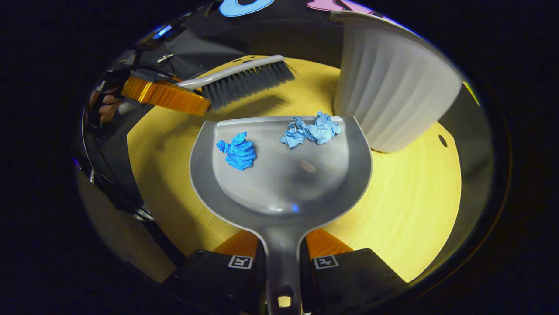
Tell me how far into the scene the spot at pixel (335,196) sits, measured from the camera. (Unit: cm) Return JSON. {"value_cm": 13.8}
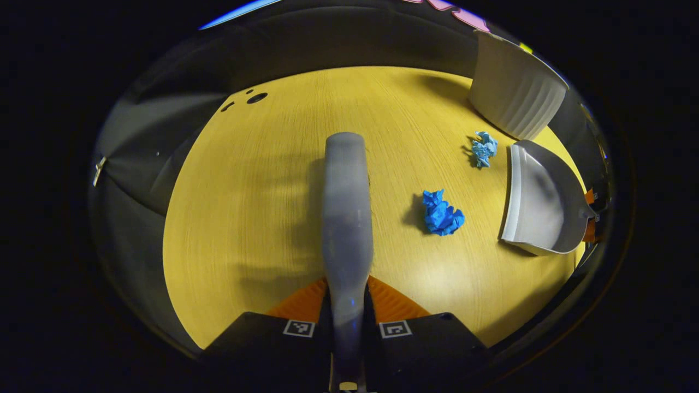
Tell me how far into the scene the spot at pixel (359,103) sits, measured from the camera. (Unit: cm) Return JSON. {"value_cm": 26.4}
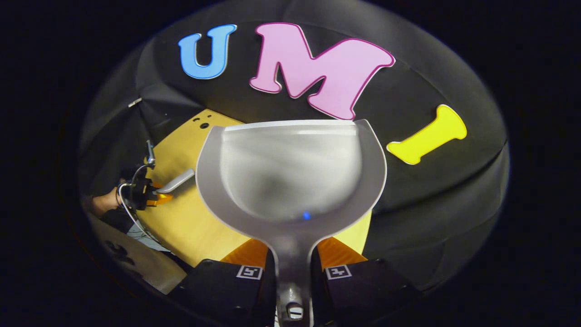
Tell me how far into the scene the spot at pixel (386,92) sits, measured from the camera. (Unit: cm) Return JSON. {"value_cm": 26.6}
